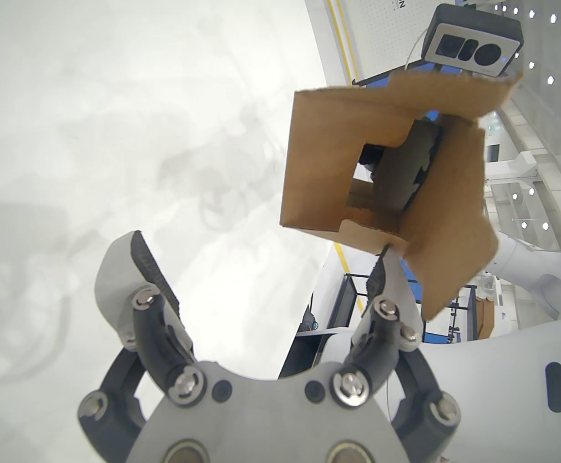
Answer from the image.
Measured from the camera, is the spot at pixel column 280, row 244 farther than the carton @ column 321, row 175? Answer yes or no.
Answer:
yes
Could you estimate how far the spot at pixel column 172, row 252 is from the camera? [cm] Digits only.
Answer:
22.4
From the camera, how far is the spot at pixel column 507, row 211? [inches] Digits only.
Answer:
167.2
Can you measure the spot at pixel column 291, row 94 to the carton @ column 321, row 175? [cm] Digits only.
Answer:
37.5
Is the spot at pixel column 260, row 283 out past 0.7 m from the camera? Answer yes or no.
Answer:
no
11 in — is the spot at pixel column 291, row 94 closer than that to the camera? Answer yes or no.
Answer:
no
